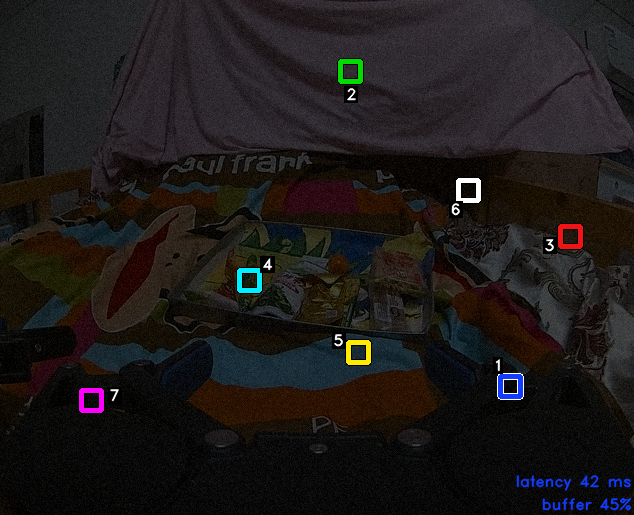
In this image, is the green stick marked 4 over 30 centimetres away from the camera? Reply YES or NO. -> YES
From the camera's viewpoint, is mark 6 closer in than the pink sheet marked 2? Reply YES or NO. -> NO
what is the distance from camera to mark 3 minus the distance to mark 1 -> 33.7 centimetres
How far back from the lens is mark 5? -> 33.0 centimetres
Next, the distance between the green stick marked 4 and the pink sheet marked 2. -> 57.3 centimetres
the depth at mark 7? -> 6.0 centimetres
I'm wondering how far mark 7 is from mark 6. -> 92.3 centimetres
